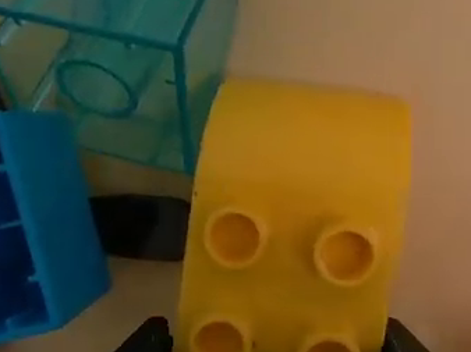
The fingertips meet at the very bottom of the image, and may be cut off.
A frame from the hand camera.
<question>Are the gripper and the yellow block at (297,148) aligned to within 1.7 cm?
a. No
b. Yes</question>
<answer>a</answer>
